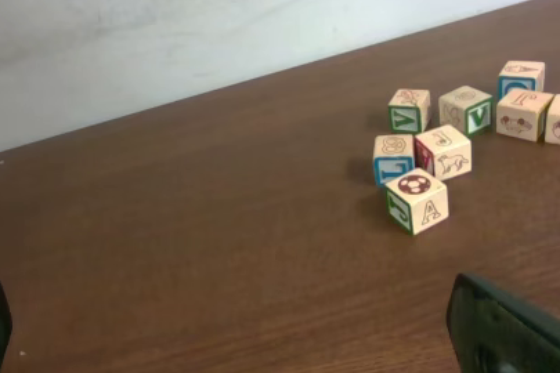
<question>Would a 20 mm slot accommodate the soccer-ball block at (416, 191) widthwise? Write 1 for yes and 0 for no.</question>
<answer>0</answer>
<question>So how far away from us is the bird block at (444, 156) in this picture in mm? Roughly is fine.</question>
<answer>340 mm</answer>
